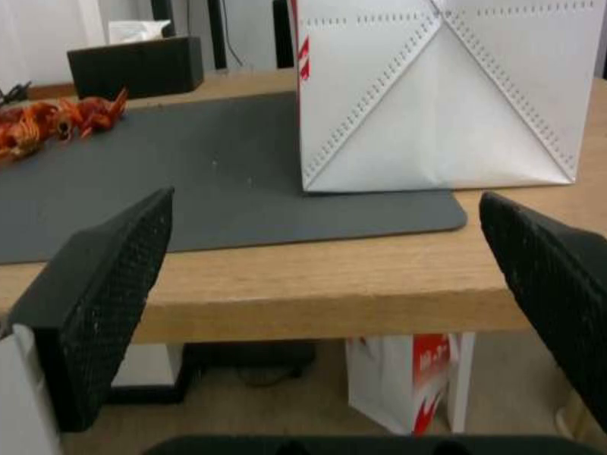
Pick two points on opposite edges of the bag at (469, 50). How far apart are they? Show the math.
True size ≈ 19.4 cm
Opposite edges: (297, 50), (596, 50)
Apparent size = 596 − 297 = 299 px
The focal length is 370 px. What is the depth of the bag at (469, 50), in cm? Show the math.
Distance = focal length × true size / apparent size = 370 × 19.4 / 299 = 24.0 cm
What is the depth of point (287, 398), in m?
1.132
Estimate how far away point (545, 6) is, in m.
0.233
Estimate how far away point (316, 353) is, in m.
1.212
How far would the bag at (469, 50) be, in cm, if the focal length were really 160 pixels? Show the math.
Distance = focal length × true size / apparent size = 160 × 19.4 / 299 = 10.4 cm
